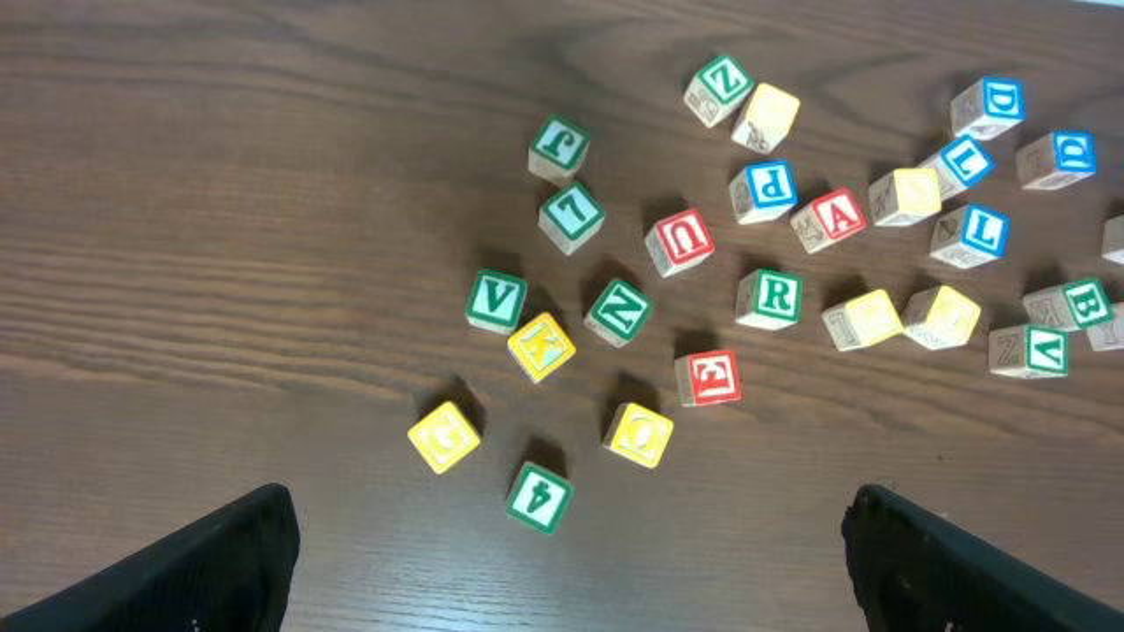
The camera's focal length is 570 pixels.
the yellow block located at (640, 432) aperture needed - 3.5 cm
